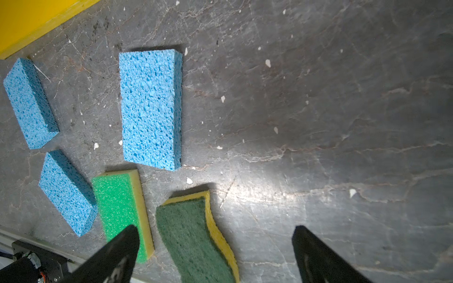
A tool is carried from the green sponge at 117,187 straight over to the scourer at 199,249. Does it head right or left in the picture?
right
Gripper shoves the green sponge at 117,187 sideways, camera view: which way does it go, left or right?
left
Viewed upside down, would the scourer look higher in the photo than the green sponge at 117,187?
yes
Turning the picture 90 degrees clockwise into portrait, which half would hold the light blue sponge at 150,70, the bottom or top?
top
